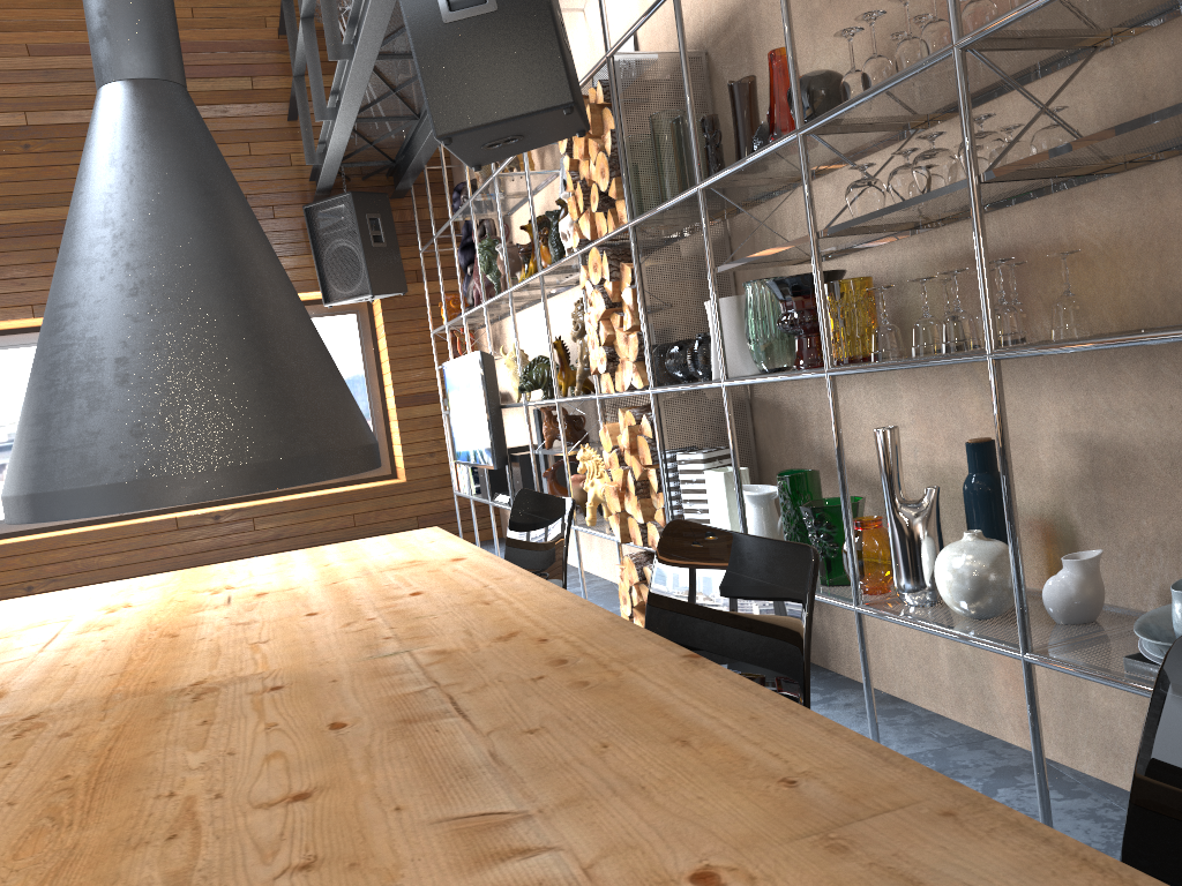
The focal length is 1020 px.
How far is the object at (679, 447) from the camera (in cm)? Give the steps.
Edge pixels: (629, 428), (727, 436)
Physical size ≈ 34.7 cm
Size in pixels = √((727 - 629)² + (436 - 428)²) = 98 px
Distance from the camera = focal length × physical size / size in pixels = 1020 × 34.7 / 98 = 361.2 cm
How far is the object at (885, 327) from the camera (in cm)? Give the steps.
Edge pixels: (887, 284), (888, 361)
Physical size ≈ 17.8 cm
Size in pixels = √((888 - 887)² + (361 - 284)²) = 77 px
Distance from the camera = focal length × physical size / size in pixels = 1020 × 17.8 / 77 = 235.8 cm
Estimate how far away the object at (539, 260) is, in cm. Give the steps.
Edge pixels: (518, 281), (562, 256)
Physical size ≈ 25.0 cm
Size in pixels = √((562 - 518)² + (281 - 256)²) = 51 px
Distance from the camera = focal length × physical size / size in pixels = 1020 × 25.0 / 51 = 500.0 cm
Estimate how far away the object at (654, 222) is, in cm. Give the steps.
Edge pixels: (619, 216), (681, 229)
Physical size ≈ 22.9 cm
Size in pixels = √((681 - 619)² + (229 - 216)²) = 63 px
Distance from the camera = focal length × physical size / size in pixels = 1020 × 22.9 / 63 = 370.8 cm
